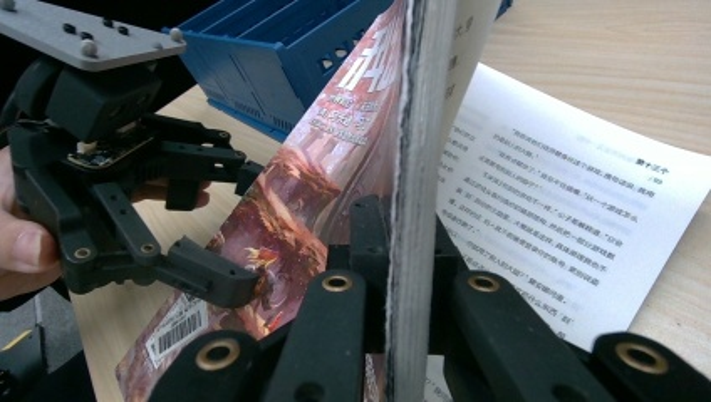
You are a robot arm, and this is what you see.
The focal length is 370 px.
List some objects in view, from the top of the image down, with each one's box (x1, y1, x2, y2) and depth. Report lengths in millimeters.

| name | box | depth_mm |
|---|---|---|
| blue plastic basket | [179, 0, 392, 141] | 258 |
| white printed paper | [438, 65, 711, 350] | 186 |

